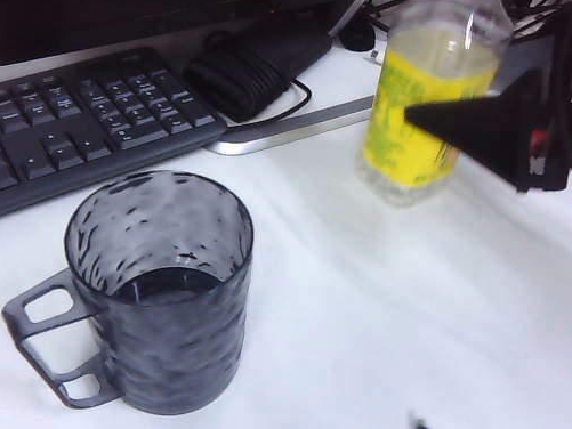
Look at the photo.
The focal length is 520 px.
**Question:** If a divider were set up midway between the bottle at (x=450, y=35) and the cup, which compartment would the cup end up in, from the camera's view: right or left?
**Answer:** Left.

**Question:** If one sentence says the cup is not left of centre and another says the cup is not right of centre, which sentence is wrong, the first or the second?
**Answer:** The first.

